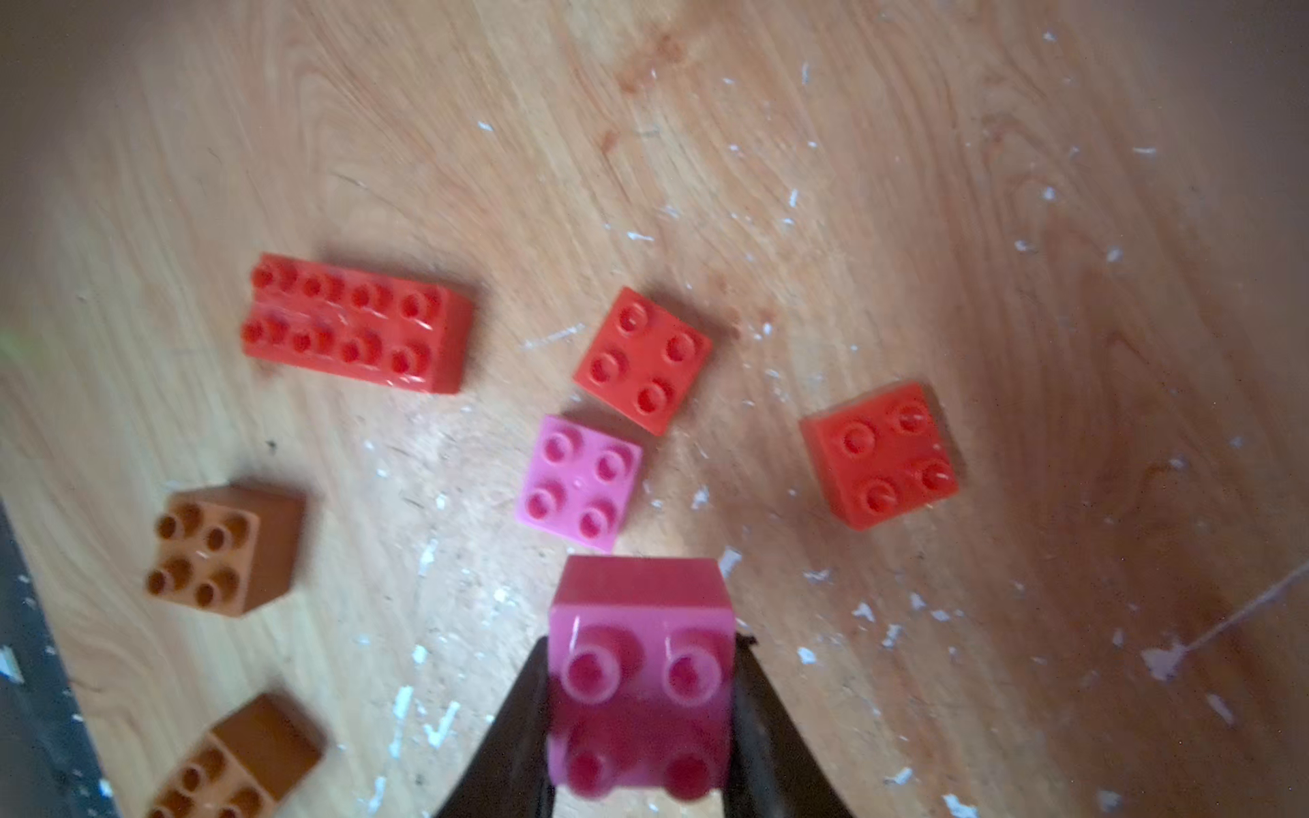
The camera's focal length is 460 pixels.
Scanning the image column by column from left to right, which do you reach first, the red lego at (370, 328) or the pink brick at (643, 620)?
The red lego.
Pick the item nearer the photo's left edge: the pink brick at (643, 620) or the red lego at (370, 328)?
The red lego.
